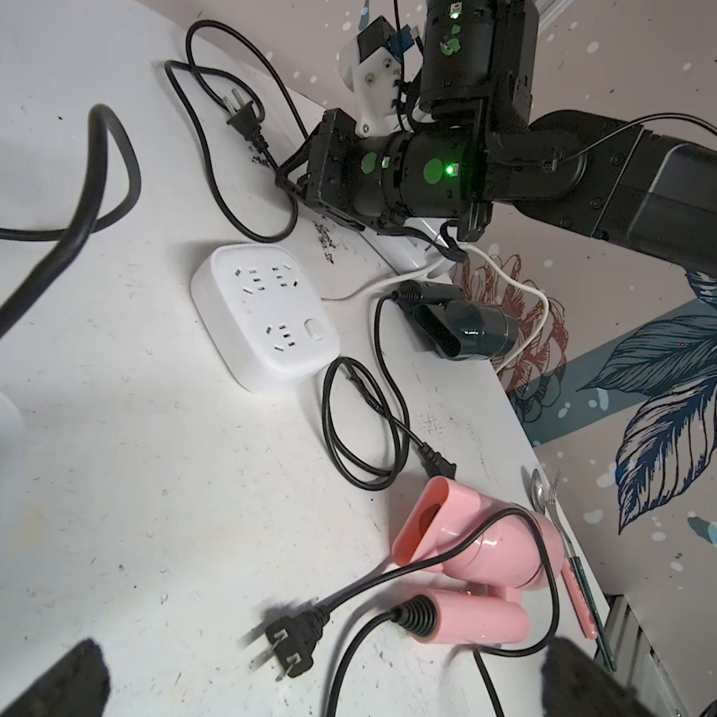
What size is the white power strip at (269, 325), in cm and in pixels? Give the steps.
Actual span ≈ 9.8 cm
Endpoints: (227, 246), (299, 380)
Span in the image = sqrt((299 - 227)^2 + (380 - 246)^2) = 152 px
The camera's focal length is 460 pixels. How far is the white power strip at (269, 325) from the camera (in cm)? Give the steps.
Distance from the camera = focal length * actual span / span in the image = 460 * 9.8 / 152 = 29.7 cm
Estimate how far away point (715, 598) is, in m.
0.572
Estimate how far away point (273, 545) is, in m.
0.275
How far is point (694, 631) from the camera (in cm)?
59.4
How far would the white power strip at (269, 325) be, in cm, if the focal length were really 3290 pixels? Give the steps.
Distance from the camera = focal length * actual span / span in the image = 3290 * 9.8 / 152 = 212.1 cm
